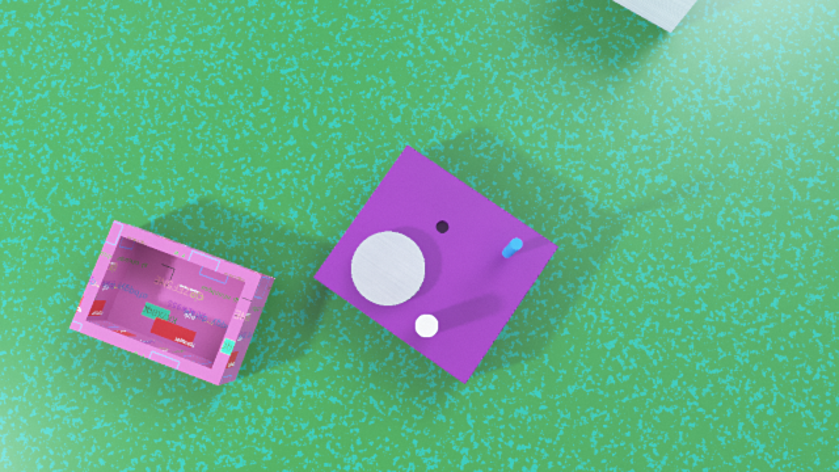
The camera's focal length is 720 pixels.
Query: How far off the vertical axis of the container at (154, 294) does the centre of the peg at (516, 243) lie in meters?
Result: 0.19 m
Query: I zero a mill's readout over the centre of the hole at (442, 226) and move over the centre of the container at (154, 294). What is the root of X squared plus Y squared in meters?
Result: 0.16 m
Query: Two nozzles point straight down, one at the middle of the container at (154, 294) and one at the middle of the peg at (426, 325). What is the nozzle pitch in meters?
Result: 0.14 m
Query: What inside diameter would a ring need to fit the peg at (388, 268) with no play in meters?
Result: 0.04 m
